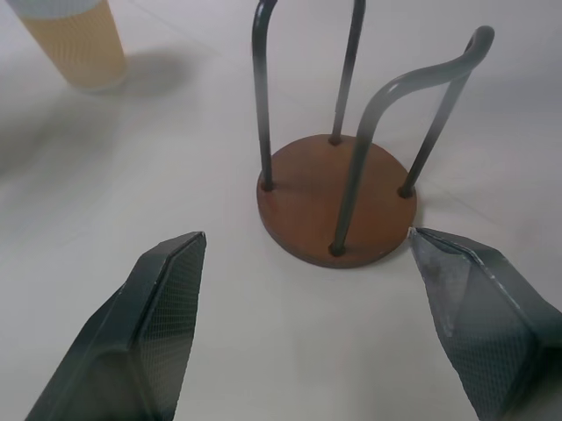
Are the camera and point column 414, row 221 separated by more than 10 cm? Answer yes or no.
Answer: yes
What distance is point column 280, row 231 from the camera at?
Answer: 20.7 cm
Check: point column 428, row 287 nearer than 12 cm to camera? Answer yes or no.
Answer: yes
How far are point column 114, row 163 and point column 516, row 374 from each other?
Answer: 26.6 cm
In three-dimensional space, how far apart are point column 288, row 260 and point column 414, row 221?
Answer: 8.3 cm
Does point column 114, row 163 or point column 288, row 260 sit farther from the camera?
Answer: point column 114, row 163
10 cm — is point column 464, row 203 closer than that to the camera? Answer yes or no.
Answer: no
